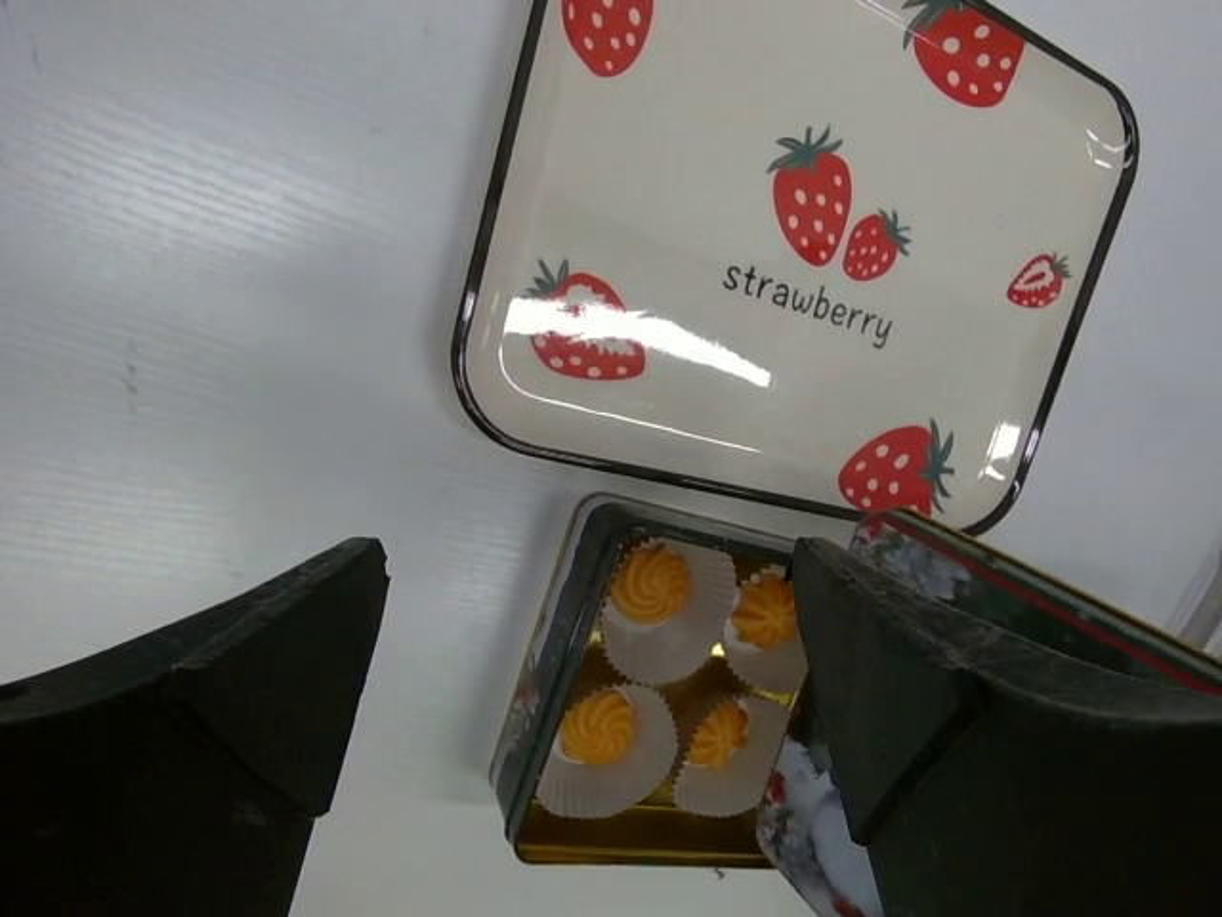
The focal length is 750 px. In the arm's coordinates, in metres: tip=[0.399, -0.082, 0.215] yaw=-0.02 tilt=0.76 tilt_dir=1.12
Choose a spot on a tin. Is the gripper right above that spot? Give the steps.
Tin: pixel (589, 574)
Spot straight below the gripper: (437, 418)
Gap right in the image ≈ 0.057 m
Gap up in the image ≈ -0.068 m
Image right, in the arm's axes = (cos(yaw), sin(yaw)) = (cos(-0.02), sin(-0.02)) = (1.000, -0.020)
Image up, in the arm's axes = (-sin(yaw), cos(yaw)) = (0.020, 1.000)
Move = gap right × image right + gap up × image up = 0.057 × (1.000, -0.020) + (-0.068) × (0.020, 1.000) = (0.056, -0.069) m
New position = tip + move = (0.399, -0.082) + (0.056, -0.069) = (0.455, -0.151) m
Distance to move = √(0.056² + (-0.069)²) = 0.089 m
Lined up (within 0.02 m)? 0.089 ≥ 0.02, so no
